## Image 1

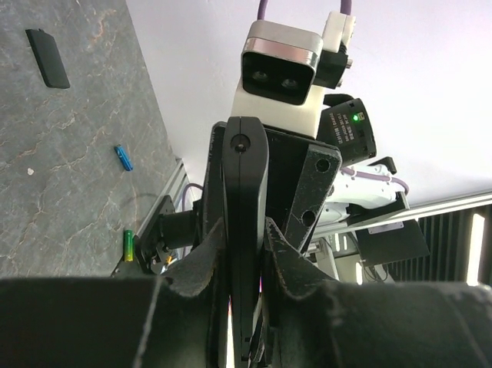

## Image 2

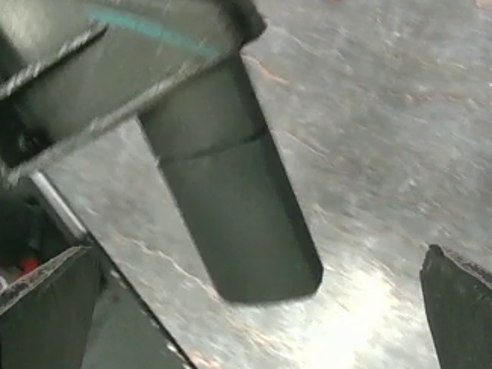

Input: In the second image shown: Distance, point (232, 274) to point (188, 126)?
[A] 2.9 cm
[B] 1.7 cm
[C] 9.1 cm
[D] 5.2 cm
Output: D
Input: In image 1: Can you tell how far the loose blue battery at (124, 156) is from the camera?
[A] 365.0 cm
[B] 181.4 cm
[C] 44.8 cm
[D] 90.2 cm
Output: C
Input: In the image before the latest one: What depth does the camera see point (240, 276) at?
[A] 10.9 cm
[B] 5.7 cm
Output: A
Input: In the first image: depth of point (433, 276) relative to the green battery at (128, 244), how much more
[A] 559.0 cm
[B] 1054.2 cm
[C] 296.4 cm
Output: C
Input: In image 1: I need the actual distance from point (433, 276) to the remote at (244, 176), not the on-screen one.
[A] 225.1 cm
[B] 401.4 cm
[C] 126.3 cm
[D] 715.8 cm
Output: B
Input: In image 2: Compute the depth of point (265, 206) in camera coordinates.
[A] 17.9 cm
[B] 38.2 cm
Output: A
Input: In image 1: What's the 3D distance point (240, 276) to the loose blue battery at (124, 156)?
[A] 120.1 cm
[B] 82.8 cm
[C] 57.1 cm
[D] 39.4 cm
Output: D
